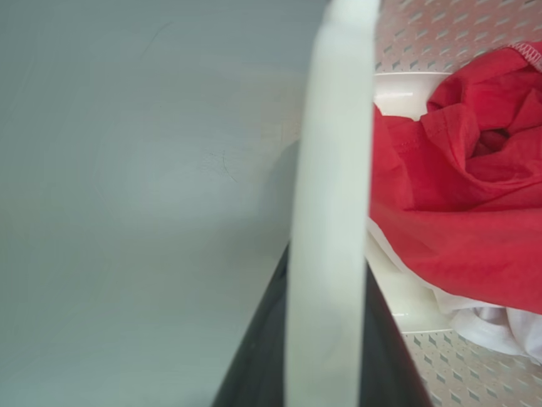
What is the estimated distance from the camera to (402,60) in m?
0.17

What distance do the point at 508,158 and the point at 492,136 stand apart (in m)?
0.03

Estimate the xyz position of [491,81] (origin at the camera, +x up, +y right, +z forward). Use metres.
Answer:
(0.073, 0.129, 0.161)

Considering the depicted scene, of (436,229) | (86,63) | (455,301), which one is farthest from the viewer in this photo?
(86,63)

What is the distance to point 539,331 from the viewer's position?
0.15 m

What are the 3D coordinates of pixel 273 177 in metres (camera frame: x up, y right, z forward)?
(0.017, 0.002, 0.213)

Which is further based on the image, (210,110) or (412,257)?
(210,110)

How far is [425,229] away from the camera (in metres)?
0.13

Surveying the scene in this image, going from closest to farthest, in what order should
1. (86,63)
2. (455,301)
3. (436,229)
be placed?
1. (436,229)
2. (455,301)
3. (86,63)

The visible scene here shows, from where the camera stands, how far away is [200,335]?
0.21m

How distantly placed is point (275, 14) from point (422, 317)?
0.23 m

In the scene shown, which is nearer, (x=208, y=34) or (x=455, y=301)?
(x=455, y=301)

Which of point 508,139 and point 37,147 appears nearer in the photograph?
point 508,139

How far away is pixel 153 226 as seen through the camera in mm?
210

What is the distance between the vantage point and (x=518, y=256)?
0.423ft

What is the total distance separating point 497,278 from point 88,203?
0.798 ft

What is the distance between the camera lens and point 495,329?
0.16 metres

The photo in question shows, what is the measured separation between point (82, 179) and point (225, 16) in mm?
137

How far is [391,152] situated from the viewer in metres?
0.14

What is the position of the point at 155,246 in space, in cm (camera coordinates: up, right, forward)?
(-2.8, -7.5, 21.1)

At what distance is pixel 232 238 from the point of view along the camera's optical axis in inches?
8.39

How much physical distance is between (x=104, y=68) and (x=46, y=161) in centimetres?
6.7

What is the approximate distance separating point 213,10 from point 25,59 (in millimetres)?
117
